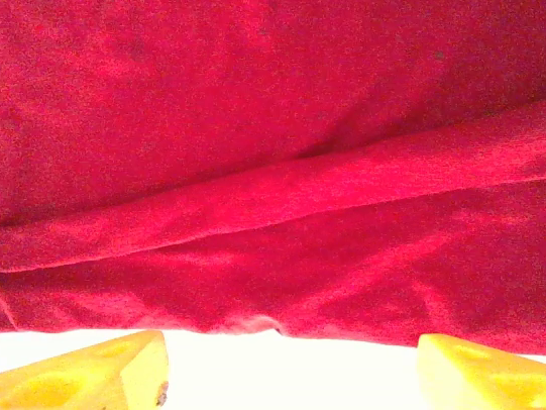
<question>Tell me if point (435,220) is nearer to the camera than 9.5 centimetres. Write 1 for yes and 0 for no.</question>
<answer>0</answer>
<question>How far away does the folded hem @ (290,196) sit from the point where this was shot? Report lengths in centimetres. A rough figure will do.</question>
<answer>Somewhere near 18 centimetres.</answer>
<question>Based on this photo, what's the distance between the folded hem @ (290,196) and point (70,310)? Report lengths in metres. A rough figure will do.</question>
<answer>approx 0.18 metres</answer>
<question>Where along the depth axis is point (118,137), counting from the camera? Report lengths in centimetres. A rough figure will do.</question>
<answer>I'd say 23 centimetres.</answer>
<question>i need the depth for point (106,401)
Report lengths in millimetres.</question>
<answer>Its depth is about 67 millimetres.</answer>
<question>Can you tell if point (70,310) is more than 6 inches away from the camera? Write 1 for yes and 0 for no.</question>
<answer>1</answer>
